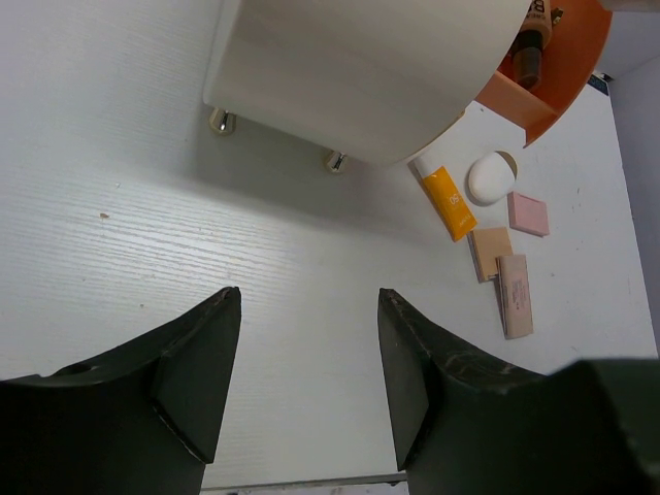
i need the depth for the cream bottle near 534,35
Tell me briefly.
Approximately 31.2cm.
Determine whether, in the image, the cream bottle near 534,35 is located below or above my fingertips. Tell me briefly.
In the image, the cream bottle near 534,35 is above the fingertips.
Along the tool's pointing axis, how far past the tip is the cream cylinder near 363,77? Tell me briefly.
About 17.6cm.
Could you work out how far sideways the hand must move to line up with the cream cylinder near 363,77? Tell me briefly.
From here, 3.1cm to the right.
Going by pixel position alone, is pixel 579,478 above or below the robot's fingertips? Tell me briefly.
Pixel 579,478 appears below the robot's fingertips in the image.
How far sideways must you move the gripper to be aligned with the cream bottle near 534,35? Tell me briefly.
About 16.9cm to the right, I think.
